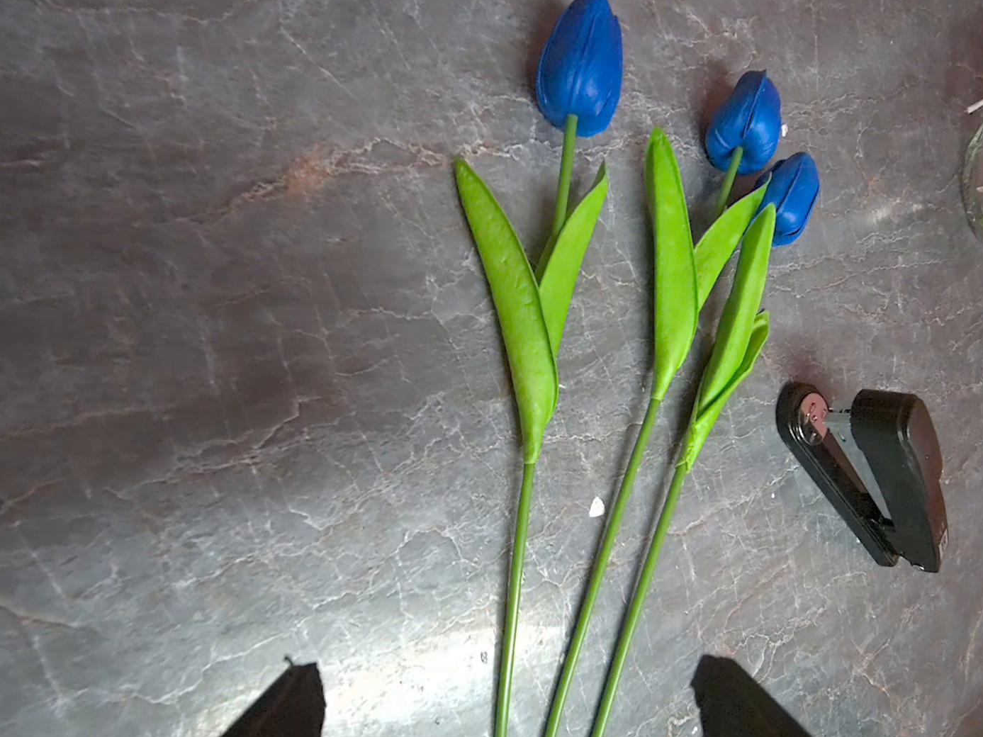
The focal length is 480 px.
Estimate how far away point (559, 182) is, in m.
0.194
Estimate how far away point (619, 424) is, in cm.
22.5
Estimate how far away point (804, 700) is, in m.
0.289
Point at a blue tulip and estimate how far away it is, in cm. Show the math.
Position in the image: (580, 76)
Endpoints: (542, 55), (622, 69)
Apparent span = sqrt((622 - 542)**2 + (69 - 55)**2) = 81 px
True span ~ 3.2 cm
Distance from the camera = focal length * true span / apparent span = 480 * 3.2 / 81 = 19.0 cm
